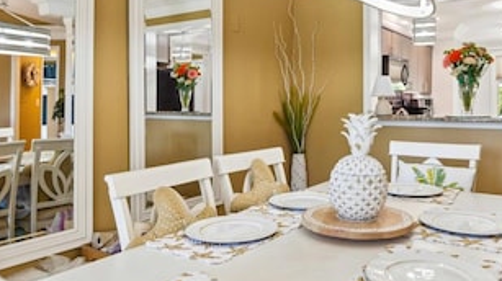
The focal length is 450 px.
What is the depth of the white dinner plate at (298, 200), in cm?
187.5
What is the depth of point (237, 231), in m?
1.505
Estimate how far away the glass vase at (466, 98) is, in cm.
330.5
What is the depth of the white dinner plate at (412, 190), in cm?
209.6
